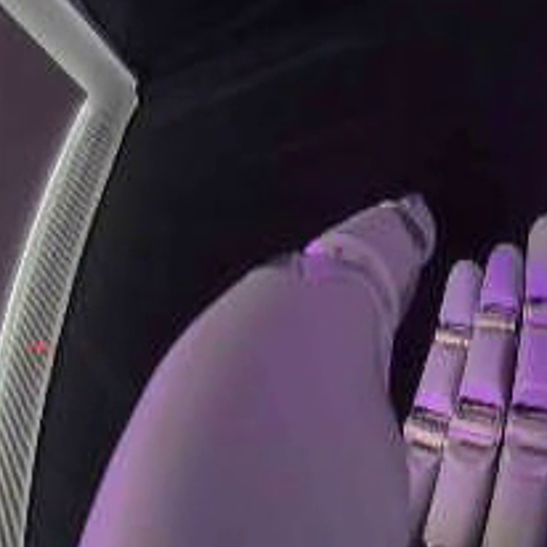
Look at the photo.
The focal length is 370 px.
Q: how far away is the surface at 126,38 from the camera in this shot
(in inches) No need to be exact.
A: 59in
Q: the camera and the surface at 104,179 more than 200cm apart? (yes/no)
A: No
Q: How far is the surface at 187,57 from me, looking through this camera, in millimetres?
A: 1421mm
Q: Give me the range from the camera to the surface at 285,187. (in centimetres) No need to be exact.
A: 80cm
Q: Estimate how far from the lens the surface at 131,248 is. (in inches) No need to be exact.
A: 44in
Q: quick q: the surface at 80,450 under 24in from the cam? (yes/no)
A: No
